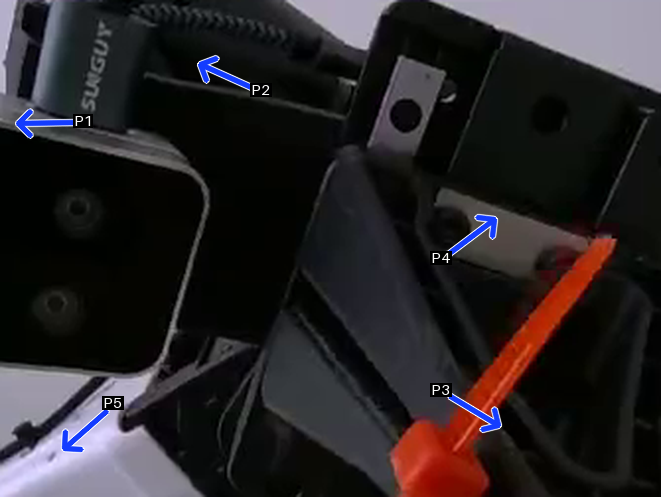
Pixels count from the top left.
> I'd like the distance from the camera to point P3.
Around 3.4 in.
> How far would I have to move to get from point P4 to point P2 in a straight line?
Around 3.9 in.
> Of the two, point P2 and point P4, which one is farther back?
Point P2.
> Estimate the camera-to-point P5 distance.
Around 10.5 in.
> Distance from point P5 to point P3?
Around 8.6 in.
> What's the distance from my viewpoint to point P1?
Around 4.8 in.
